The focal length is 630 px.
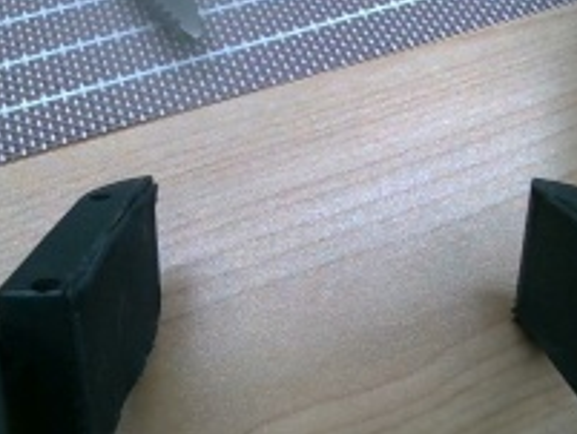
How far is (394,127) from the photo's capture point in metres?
0.125

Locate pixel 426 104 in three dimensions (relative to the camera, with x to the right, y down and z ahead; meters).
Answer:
(0.028, -0.023, 0.128)

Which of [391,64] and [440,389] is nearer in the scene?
[440,389]

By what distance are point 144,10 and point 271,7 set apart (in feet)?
0.093

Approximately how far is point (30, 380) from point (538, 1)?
5.19 inches

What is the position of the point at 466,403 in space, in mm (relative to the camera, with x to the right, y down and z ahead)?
(28, 30, 101)

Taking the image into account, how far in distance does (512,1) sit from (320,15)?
0.045 meters

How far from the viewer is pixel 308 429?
9.8 centimetres

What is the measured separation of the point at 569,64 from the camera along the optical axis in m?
0.134

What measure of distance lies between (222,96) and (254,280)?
0.041 metres

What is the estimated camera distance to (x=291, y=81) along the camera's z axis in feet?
0.425

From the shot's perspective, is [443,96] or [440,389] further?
[443,96]

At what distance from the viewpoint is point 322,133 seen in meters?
0.124

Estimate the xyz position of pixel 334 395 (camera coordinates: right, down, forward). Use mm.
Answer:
(7, 28, 101)

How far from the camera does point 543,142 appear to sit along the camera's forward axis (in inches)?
4.89

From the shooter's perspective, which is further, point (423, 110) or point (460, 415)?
point (423, 110)

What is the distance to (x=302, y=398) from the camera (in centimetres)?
10.1

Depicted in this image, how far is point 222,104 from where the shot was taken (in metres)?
0.127

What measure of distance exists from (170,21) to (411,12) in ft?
0.178

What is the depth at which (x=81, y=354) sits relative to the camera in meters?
0.068

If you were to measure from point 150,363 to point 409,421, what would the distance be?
42 mm
